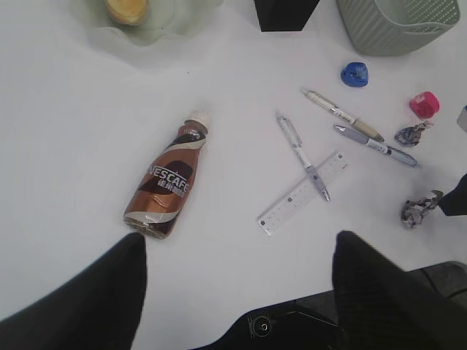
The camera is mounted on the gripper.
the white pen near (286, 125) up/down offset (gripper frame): down: 6 cm
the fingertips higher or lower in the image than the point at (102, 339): higher
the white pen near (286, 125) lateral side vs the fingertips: right
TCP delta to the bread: left: 14 cm, then up: 9 cm, then forward: 41 cm
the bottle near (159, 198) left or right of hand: left
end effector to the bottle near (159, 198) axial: 26 cm
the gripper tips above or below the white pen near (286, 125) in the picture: below
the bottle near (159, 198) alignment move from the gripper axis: left: 9 cm, then down: 11 cm
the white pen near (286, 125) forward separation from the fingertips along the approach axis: 40 cm
